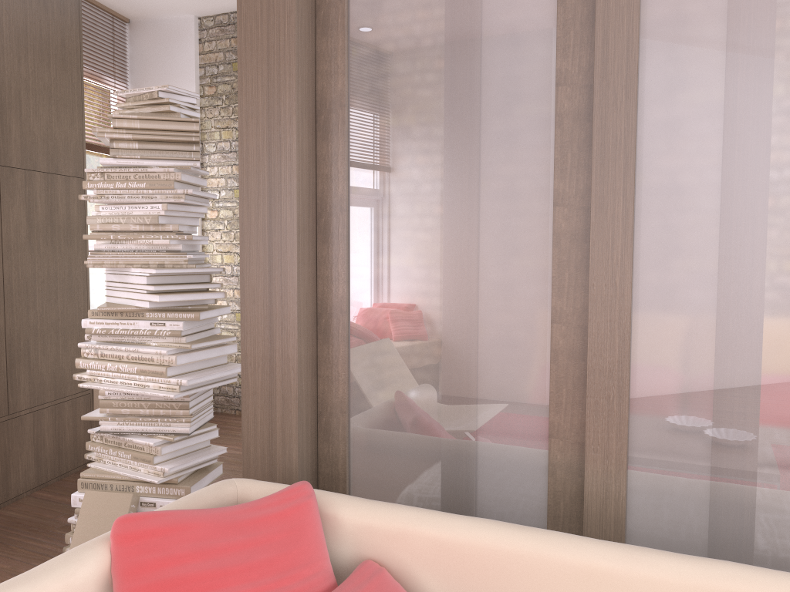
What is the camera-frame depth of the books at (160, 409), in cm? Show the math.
Edge pixels: (98, 409), (212, 399)
Real size parallel to the image plane ≈ 51.3 cm
Size in the image = sqrt((212 - 98)^2 + (409 - 399)^2) = 114 px
Focal length ≈ 680 px
Depth = focal length * real size / size in the image = 680 * 51.3 / 114 = 306.0 cm
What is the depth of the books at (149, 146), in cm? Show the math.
Edge pixels: (109, 144), (200, 146)
Real size parallel to the image plane ≈ 40.8 cm
Size in the image = sqrt((200 - 109)^2 + (146 - 144)^2) = 91 px
Depth = focal length * real size / size in the image = 680 * 40.8 / 91 = 304.9 cm
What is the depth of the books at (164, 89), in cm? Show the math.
Edge pixels: (119, 93), (199, 93)
Real size parallel to the image plane ≈ 35.5 cm
Size in the image = 199 - 119 = 80 px
Depth = focal length * real size / size in the image = 680 * 35.5 / 80 = 301.8 cm
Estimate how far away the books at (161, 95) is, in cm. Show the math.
Edge pixels: (125, 98), (197, 100)
Real size parallel to the image plane ≈ 31.9 cm
Size in the image = sqrt((197 - 125)^2 + (100 - 98)^2) = 72 px
Depth = focal length * real size / size in the image = 680 * 31.9 / 72 = 301.3 cm
